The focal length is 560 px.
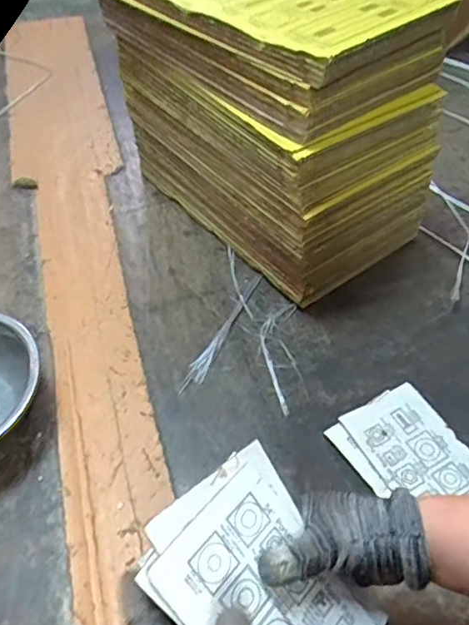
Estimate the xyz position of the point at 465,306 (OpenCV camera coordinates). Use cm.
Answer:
(29.4, -0.7, 70.9)

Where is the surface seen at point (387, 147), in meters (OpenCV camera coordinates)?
(0.169, -0.182, 0.610)

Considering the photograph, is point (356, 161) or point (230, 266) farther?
point (230, 266)

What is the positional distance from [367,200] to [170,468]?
373 mm

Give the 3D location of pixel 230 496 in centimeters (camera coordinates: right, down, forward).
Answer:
(-0.3, 11.8, 36.9)

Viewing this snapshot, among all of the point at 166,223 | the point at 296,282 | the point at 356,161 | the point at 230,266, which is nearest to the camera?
the point at 356,161

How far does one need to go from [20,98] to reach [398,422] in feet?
3.203

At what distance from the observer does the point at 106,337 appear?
2.275 feet

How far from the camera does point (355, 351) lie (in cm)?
67.0

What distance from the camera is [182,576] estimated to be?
34.1cm

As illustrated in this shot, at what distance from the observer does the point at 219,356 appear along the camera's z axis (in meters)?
0.664

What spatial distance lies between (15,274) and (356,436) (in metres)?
0.505

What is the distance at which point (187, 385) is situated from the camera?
0.640 metres

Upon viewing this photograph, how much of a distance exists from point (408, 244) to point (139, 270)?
1.249 feet

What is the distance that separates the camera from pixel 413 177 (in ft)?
2.224

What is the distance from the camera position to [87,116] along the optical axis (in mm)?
1079

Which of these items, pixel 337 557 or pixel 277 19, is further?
pixel 277 19

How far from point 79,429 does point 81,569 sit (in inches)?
5.62

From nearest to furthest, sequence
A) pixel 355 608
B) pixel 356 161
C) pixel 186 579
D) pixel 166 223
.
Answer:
pixel 186 579, pixel 355 608, pixel 356 161, pixel 166 223

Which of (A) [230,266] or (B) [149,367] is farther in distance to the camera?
(A) [230,266]

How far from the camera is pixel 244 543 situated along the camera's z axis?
0.365m

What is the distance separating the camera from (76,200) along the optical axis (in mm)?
883

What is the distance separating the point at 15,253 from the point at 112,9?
35.7 centimetres
